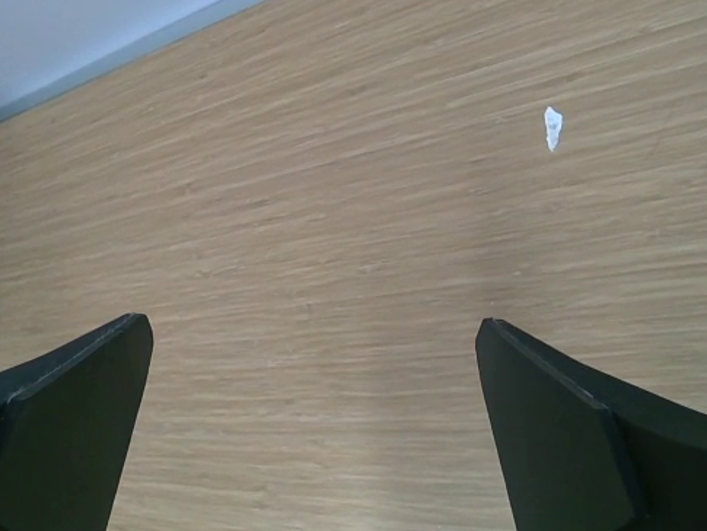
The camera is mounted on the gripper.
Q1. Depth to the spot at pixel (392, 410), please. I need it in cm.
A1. 37.7 cm

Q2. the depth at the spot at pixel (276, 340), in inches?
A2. 16.9 in

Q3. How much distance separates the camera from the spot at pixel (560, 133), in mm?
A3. 360 mm

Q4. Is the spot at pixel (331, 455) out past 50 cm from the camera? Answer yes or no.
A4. no

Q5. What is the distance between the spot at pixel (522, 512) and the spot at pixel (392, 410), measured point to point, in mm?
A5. 261 mm

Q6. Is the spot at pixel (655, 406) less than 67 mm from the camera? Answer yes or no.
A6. no

